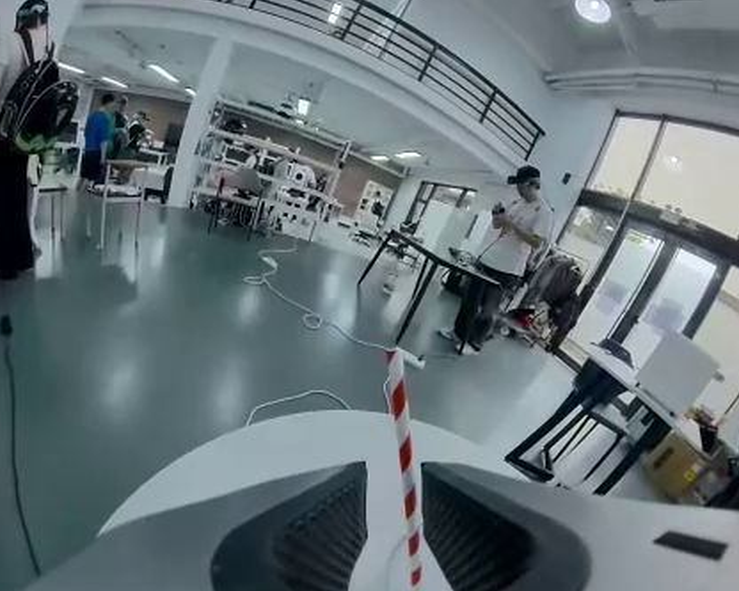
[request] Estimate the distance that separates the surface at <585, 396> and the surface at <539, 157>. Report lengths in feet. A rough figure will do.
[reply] ~16 feet
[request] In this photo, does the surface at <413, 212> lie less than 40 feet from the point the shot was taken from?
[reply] yes
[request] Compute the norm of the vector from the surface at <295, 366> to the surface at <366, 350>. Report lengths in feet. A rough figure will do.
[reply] ~2 feet
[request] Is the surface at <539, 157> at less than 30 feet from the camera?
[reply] yes
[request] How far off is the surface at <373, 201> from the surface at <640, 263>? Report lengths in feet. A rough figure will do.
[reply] ~18 feet
